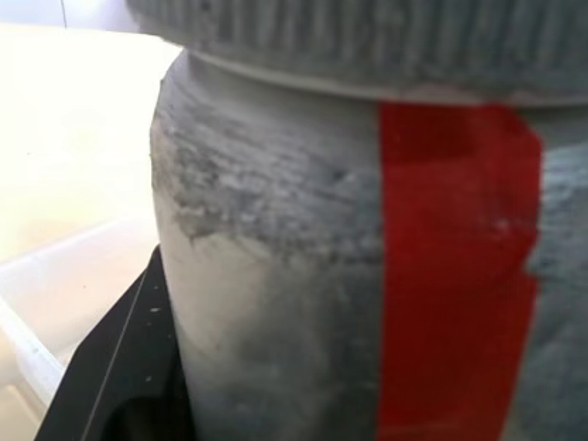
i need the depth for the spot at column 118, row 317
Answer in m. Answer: 0.070 m.
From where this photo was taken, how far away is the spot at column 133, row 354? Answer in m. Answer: 0.065 m.
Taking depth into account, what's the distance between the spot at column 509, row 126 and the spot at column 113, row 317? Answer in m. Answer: 0.051 m.
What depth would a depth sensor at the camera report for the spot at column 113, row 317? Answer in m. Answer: 0.070 m.
